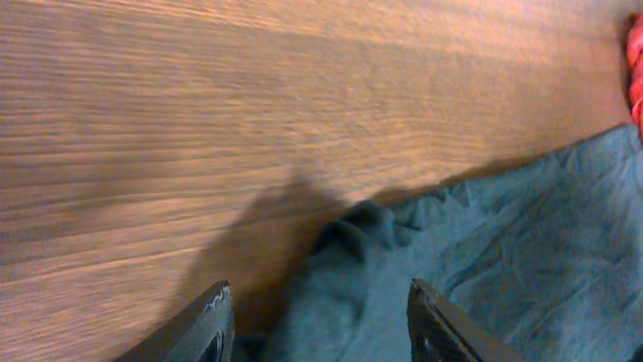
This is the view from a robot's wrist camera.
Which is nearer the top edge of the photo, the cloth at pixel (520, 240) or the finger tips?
the cloth at pixel (520, 240)
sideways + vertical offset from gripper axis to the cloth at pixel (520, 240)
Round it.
right 16 cm, down 8 cm
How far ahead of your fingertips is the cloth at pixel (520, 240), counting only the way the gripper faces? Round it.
~14 cm
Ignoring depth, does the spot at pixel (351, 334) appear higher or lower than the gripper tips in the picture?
lower
